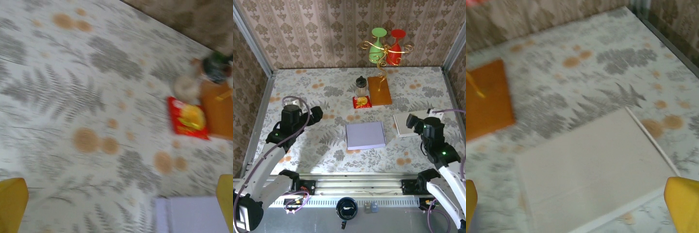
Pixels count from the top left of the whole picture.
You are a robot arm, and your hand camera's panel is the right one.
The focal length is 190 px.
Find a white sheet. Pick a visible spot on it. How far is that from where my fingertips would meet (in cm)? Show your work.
Where the fingertips would meet: pixel (570, 188), depth ≈ 9.3 cm
White sheet: pixel (596, 165), depth ≈ 26.1 cm
Ahead = object depth - fingertip depth = 26.1 - 9.3 = 16.8 cm
Right of the fingertips ≈ 3.7 cm
Down from the fingertips ≈ 3.2 cm
Distance = sqrt(ahead^2 + right^2 + down^2) = sqrt(16.8^2 + 3.7^2 + 3.2^2) = 17.5 cm
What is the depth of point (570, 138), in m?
0.293
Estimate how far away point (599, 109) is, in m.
0.356
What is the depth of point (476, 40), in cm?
53.8
